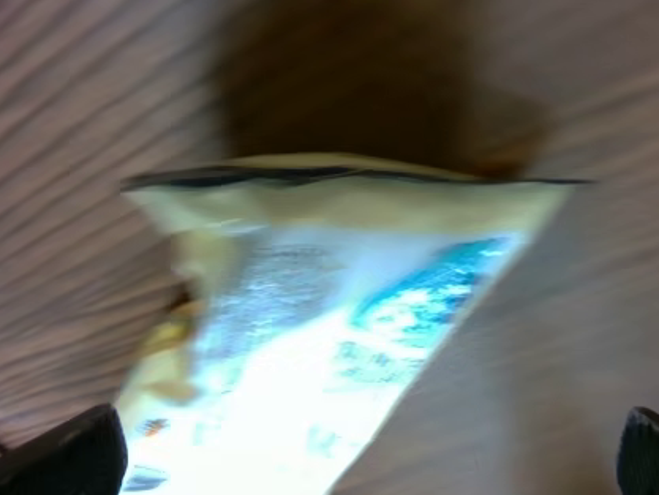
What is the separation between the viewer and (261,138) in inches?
7.20

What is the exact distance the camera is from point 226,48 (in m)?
0.167

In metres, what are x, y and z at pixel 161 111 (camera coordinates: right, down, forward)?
(-0.057, -0.046, 0.180)

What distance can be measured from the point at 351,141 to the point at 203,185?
0.208ft

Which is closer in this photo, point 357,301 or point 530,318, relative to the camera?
point 357,301

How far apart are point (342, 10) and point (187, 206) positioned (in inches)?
3.03

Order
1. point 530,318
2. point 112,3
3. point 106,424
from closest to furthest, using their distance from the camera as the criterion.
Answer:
point 106,424 → point 112,3 → point 530,318

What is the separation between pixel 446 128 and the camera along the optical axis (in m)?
0.177

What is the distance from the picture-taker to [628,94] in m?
0.166

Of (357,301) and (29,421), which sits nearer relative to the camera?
(357,301)

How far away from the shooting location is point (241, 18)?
0.162 m

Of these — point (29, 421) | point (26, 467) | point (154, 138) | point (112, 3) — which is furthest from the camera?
point (29, 421)

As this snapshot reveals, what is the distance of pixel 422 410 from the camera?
0.845 ft

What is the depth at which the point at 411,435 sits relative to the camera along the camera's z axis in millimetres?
269

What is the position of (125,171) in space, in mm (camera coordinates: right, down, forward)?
(-74, -28, 193)

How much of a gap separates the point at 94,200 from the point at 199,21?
0.081 m

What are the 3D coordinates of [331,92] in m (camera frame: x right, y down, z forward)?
(0.001, -0.052, 0.172)

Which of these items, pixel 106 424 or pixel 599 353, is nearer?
pixel 106 424

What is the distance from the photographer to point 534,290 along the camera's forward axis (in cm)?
21.3

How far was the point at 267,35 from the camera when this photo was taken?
16.4 centimetres

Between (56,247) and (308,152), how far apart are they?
11.1cm

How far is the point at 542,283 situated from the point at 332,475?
139 millimetres

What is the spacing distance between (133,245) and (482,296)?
0.478 feet
